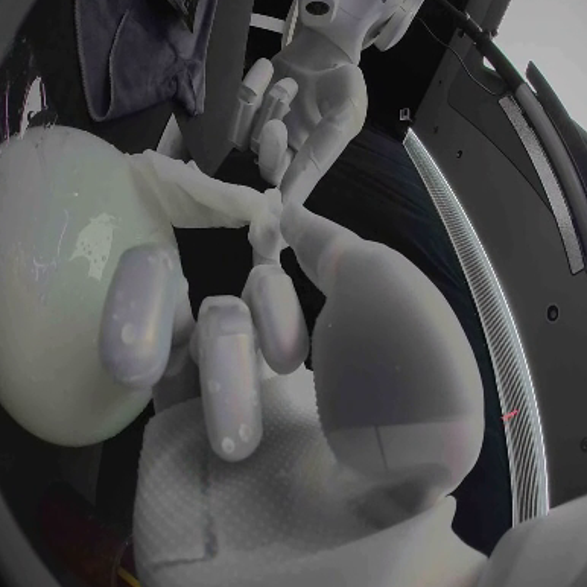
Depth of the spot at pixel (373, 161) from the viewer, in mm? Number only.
1540
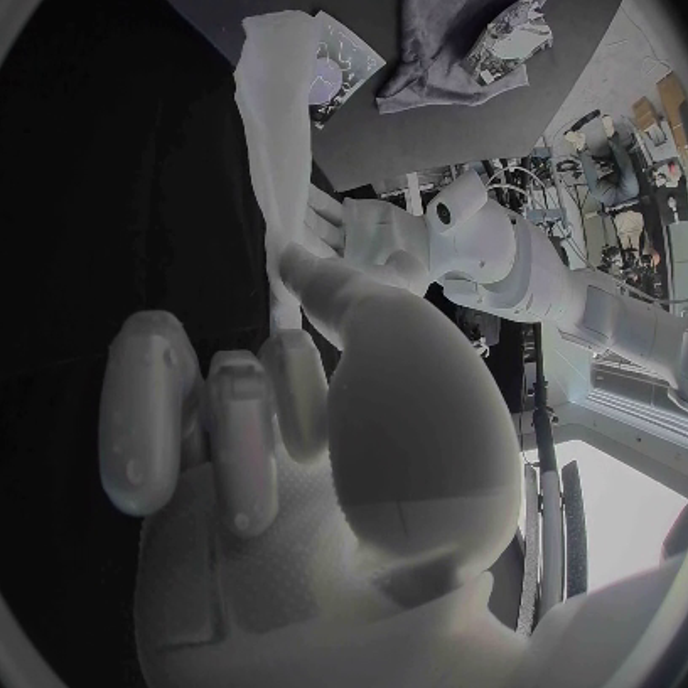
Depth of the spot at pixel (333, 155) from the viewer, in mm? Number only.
471
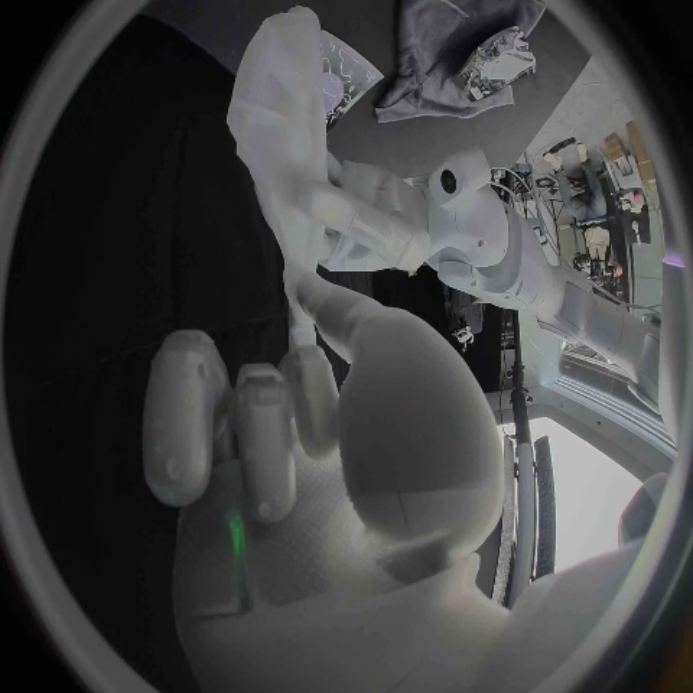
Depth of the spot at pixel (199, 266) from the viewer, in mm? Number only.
431
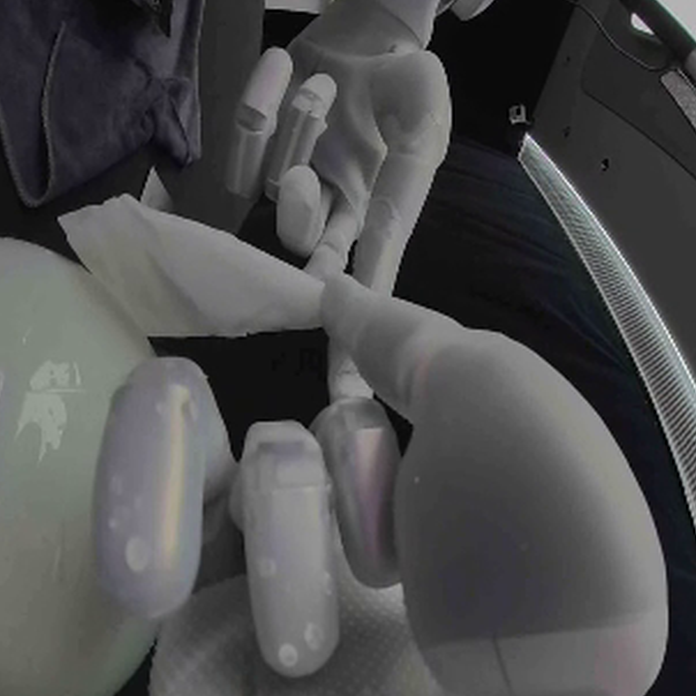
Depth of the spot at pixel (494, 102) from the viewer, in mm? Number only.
1998
